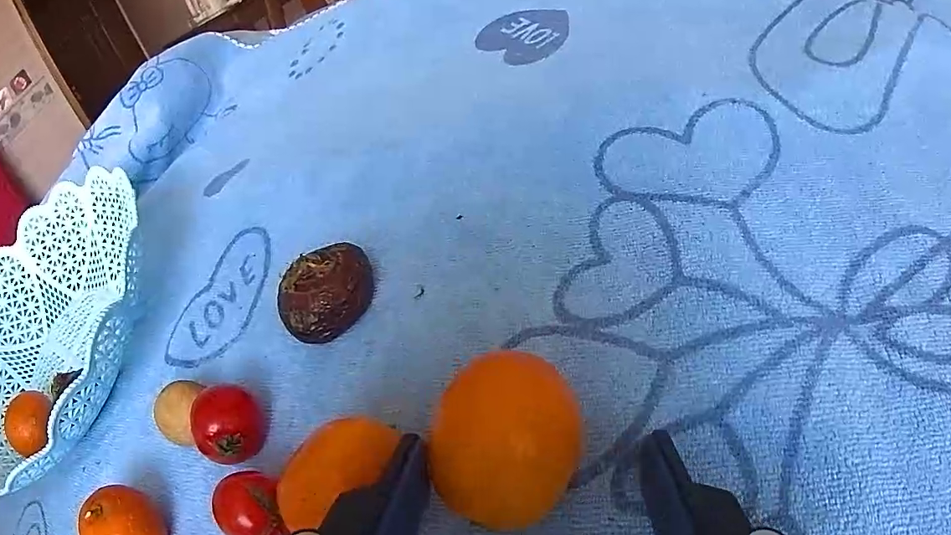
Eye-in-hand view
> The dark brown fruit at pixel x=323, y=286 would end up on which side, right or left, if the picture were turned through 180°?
right
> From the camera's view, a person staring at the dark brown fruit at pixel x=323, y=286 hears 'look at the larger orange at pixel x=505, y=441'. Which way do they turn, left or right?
right
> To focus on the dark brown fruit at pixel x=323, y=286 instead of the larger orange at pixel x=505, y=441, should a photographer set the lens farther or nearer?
farther
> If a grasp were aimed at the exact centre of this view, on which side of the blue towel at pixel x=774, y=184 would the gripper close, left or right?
left
